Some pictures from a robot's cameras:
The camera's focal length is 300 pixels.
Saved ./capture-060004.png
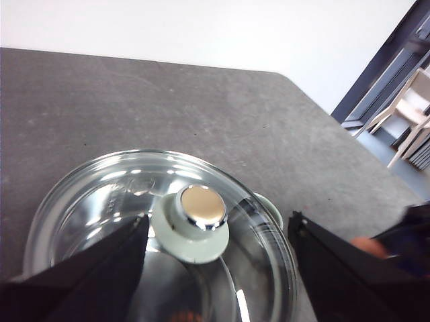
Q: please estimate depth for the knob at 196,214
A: 244 mm
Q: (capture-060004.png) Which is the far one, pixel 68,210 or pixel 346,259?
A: pixel 68,210
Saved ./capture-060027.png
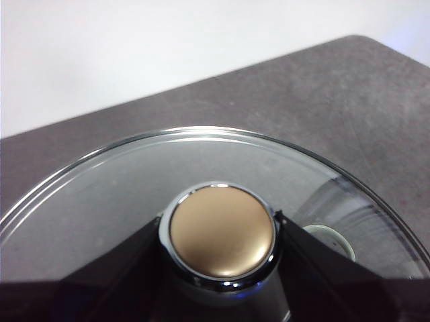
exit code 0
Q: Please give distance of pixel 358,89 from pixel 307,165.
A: 681 mm
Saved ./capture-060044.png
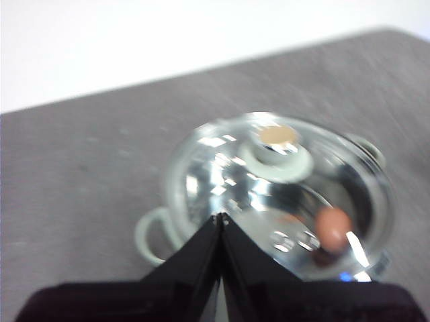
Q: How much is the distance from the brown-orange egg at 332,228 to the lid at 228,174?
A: 148 mm
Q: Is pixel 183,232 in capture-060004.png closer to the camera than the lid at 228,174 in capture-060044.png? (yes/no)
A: yes
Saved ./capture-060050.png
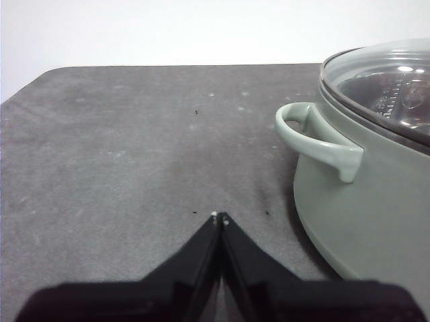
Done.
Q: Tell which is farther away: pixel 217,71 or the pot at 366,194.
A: pixel 217,71
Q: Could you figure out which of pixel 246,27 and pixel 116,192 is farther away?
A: pixel 246,27
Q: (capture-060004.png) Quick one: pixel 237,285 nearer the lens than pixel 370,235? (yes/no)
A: yes
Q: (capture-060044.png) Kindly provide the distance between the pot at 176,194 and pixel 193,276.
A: 252 mm
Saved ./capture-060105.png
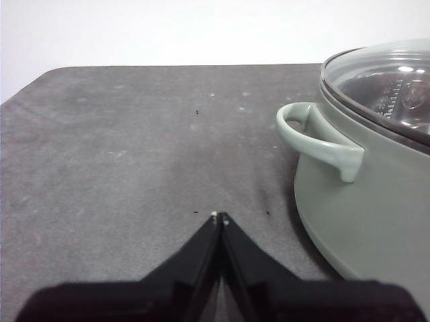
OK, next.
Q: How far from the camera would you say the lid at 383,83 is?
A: 297 mm
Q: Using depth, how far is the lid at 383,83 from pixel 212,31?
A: 512 mm
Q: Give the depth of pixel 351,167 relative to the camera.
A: 192 mm
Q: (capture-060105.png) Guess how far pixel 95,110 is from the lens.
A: 522 mm
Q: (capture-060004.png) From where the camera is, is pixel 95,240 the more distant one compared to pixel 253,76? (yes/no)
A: no
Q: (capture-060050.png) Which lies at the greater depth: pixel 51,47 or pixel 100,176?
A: pixel 51,47
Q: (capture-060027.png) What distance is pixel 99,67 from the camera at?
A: 666 mm
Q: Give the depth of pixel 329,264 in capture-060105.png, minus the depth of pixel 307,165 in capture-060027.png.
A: 64 mm
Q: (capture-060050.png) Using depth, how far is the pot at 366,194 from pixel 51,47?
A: 757 mm
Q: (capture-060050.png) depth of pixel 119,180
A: 355 mm
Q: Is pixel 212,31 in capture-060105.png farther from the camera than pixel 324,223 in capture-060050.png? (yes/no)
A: yes
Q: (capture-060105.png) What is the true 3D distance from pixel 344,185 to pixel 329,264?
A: 87 mm
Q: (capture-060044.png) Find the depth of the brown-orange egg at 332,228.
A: 336 mm
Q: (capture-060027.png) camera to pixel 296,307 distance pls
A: 101 mm
